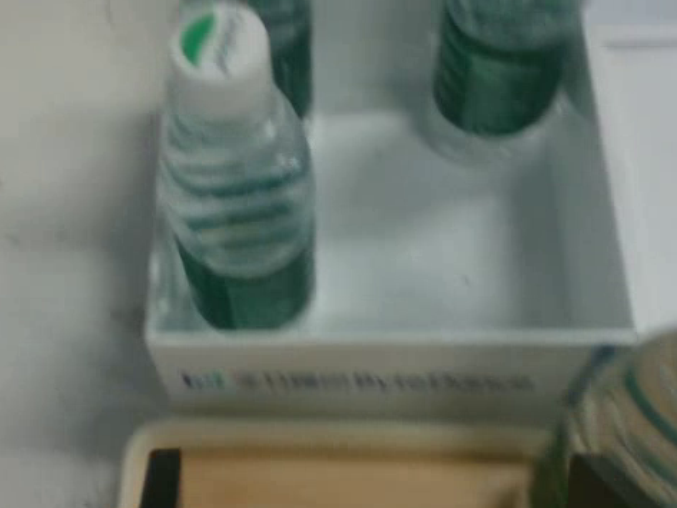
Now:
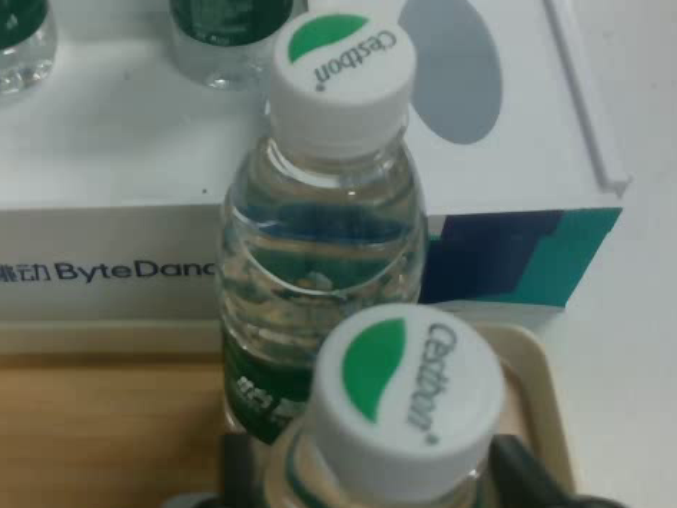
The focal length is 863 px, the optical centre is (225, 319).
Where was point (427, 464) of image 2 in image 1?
out of view
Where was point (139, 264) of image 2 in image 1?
[436, 378]
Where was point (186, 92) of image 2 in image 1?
[440, 170]
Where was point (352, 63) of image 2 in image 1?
out of view
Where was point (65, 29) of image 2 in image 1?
[313, 102]
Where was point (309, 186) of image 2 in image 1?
out of view
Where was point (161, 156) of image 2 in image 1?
[421, 240]
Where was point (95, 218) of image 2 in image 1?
[412, 349]
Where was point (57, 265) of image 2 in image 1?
[357, 375]
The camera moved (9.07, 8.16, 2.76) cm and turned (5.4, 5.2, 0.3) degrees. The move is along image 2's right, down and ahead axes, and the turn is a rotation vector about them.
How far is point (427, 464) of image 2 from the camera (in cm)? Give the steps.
Same point in image 1: out of view, so can't triangulate
Depth by eye ≈ 13.7 cm
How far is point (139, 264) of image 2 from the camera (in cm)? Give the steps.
Same point in image 1: (436, 378)
Lens distortion: small
With the camera's turn undone = (436, 378) rotated by (-5.4, -5.2, -0.3) degrees = (357, 458)
Shift in x = 357 - 139 = 218 px
Pixels from centre = 357 - 225 = 132 px
Depth = (focal length · move right - pixels from centre · move ahead) / shift = (863 · 9.07 - 132 · 2.76) / 218 = (7827.41 - 364.32) / 218 = 7463.09 / 218 = 34.2 cm
